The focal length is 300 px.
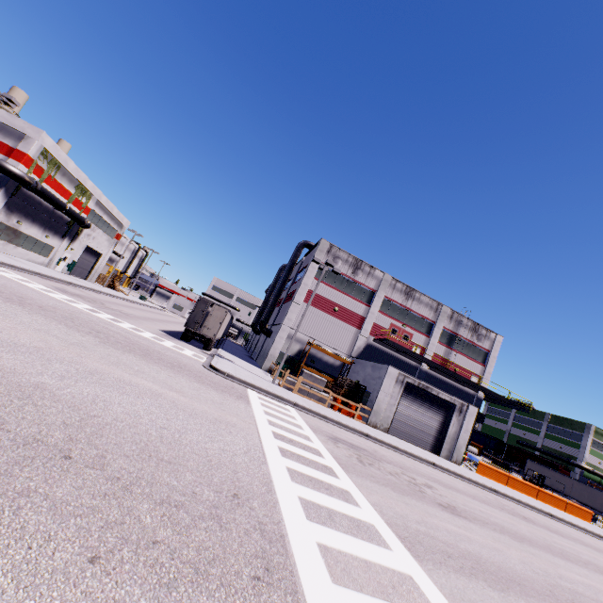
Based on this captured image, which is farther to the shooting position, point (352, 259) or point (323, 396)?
point (352, 259)

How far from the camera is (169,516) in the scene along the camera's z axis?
12.8 feet

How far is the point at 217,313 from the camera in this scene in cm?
2534

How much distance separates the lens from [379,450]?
631 inches

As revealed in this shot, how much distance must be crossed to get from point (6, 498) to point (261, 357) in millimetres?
31658

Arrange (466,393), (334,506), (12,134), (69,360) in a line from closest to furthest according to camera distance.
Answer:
(334,506)
(69,360)
(12,134)
(466,393)

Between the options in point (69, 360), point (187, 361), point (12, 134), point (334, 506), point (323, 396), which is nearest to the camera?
point (334, 506)

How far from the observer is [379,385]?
78.0 feet

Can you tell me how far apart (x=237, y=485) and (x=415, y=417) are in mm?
22474

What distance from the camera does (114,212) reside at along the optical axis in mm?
42438

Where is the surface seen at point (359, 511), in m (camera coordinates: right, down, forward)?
(1.33, 4.80, 6.91)

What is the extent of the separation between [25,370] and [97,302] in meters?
21.3

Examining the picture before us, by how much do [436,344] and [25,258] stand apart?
44.9 metres

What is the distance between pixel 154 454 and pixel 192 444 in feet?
3.90

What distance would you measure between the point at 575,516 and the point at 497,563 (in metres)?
29.7

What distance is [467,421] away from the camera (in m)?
25.0

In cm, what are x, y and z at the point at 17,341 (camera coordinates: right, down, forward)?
(-722, 102, 766)

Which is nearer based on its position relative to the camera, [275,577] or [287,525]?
[275,577]

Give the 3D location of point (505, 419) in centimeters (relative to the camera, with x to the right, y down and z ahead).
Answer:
(5171, 2998, 7644)

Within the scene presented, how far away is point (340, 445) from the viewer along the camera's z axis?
13.0m

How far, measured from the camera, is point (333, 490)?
7.43 m

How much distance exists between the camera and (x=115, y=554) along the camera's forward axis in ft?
9.95

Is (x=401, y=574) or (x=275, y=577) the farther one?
(x=401, y=574)
